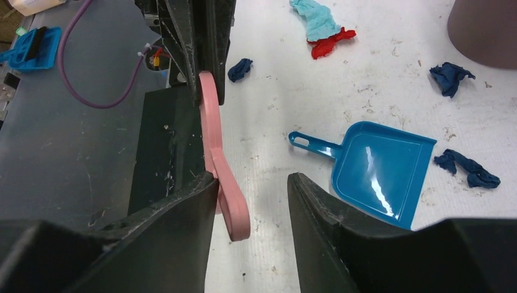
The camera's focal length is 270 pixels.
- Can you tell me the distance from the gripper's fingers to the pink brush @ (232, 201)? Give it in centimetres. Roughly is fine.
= 3
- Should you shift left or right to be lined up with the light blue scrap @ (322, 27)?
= right
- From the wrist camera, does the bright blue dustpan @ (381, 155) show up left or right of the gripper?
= right
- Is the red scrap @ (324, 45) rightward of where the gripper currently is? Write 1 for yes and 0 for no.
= 1
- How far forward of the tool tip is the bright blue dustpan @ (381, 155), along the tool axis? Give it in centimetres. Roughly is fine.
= 14
